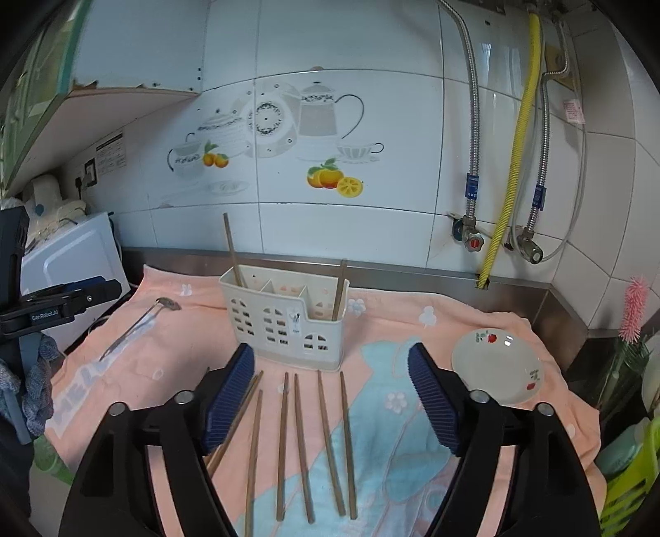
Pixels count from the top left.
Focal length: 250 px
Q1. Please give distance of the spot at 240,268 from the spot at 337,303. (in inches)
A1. Approx. 7.0in.

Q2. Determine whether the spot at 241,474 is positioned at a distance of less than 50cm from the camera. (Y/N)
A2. Y.

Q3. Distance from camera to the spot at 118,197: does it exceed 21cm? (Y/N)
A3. Y.

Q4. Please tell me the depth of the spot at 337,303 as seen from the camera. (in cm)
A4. Approx. 35.6cm.

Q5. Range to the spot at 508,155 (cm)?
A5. Approx. 32.3cm.

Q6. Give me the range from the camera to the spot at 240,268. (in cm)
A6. Approx. 41.0cm.

